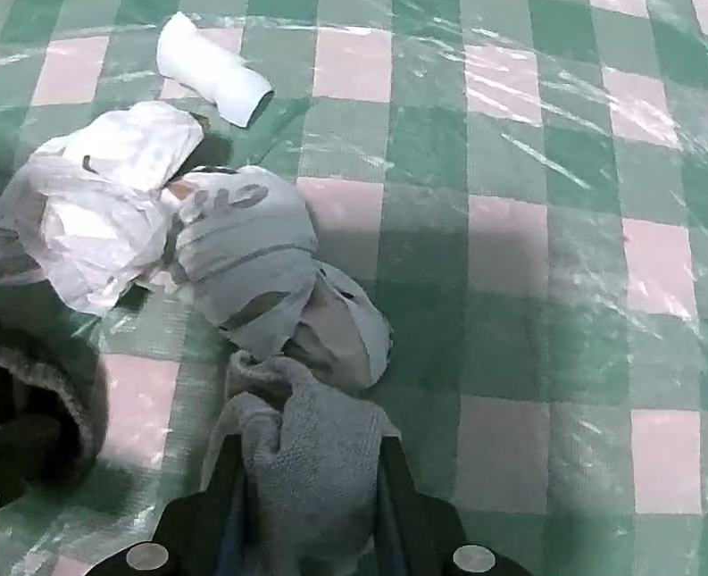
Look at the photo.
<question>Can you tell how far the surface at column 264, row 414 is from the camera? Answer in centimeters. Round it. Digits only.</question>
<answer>12</answer>
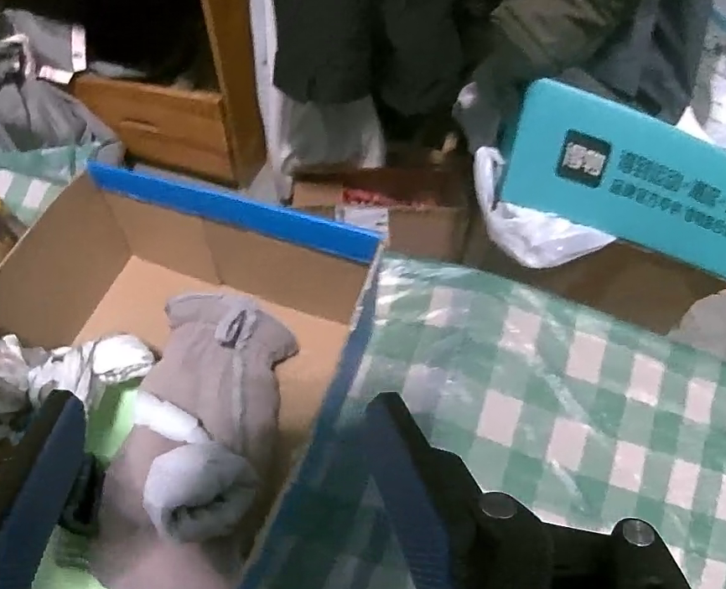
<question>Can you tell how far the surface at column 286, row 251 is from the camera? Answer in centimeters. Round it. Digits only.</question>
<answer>33</answer>
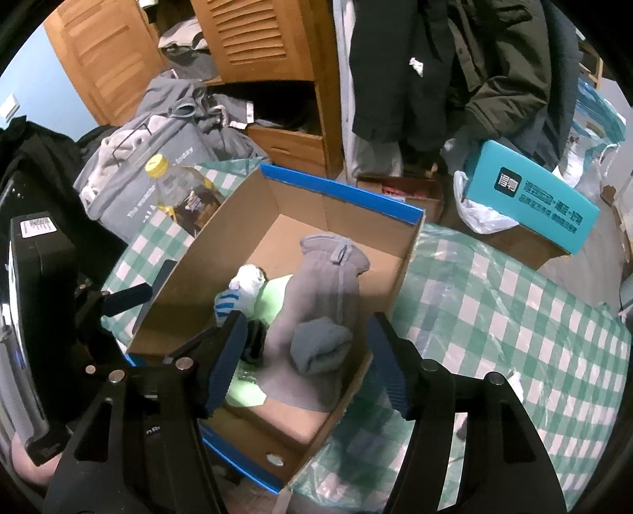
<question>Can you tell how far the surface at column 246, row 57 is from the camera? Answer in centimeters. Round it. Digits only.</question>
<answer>54</answer>
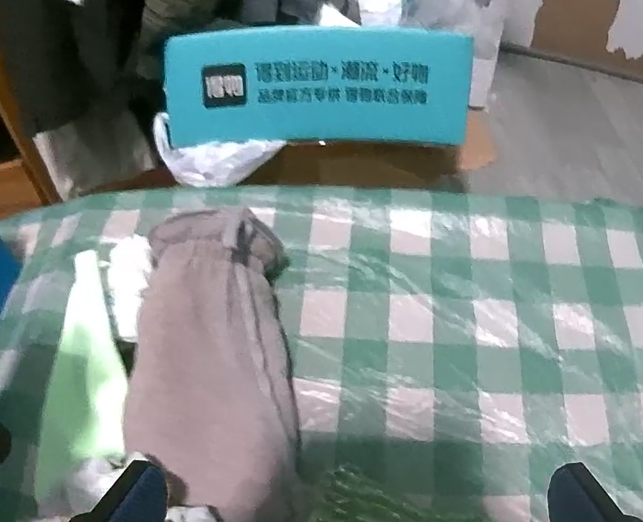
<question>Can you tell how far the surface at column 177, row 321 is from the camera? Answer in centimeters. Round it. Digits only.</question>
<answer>25</answer>
